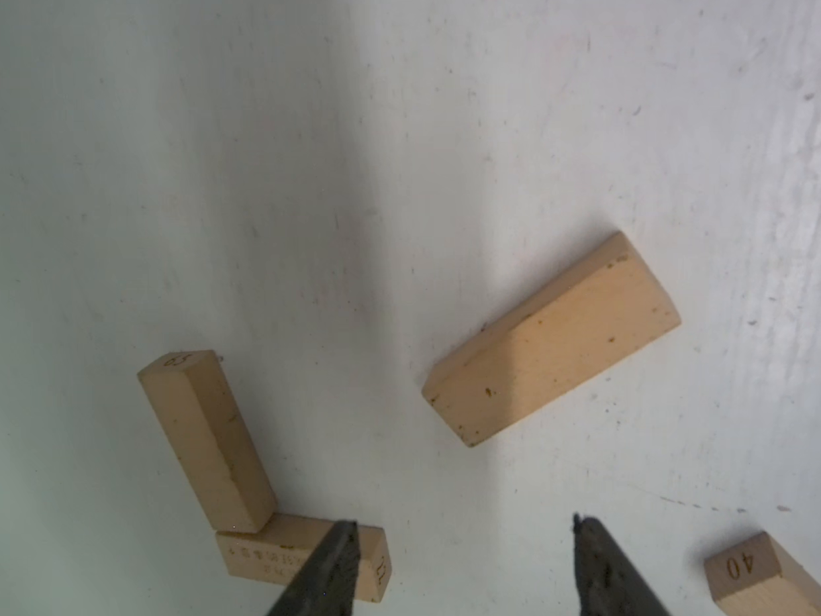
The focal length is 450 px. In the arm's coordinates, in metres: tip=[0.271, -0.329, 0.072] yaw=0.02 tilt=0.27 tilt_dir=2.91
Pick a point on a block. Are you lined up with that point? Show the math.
Block: at (602, 310)
Spot straight below the gripper: (509, 413)
Offset right in the image ≈ 0.023 m
Offset up in the image ≈ 0.035 m
Image right, in the arm's axes = (cos(yaw), sin(yaw)) = (cos(0.02), sin(0.02)) = (1.000, 0.020)
Image up, in the arm's axes = (-sin(yaw), cos(yaw)) = (-0.020, 1.000)
Move = offset right · image right + offset up · image up = 0.023 · (1.000, 0.020) + 0.035 · (-0.020, 1.000) = (0.022, 0.035) m
Goal = tip + move = (0.271, -0.329) + (0.022, 0.035) = (0.293, -0.294) m
Length of the move = √(0.022² + 0.035²) = 0.041 m
Lined up (within 0.02 m)? 0.041 ≥ 0.02, so no
